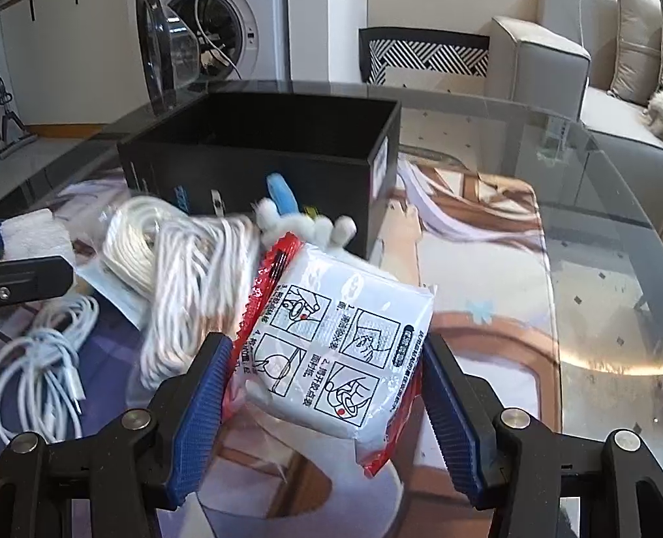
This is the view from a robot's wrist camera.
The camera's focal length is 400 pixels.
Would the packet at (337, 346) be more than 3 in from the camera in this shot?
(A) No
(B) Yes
B

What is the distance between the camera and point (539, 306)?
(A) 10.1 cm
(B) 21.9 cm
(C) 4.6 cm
B

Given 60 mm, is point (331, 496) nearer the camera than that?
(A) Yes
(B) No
B

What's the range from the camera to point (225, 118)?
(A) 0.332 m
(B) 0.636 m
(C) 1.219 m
A

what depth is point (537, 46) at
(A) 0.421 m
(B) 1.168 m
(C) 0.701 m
C

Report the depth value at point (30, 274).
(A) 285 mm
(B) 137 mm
B

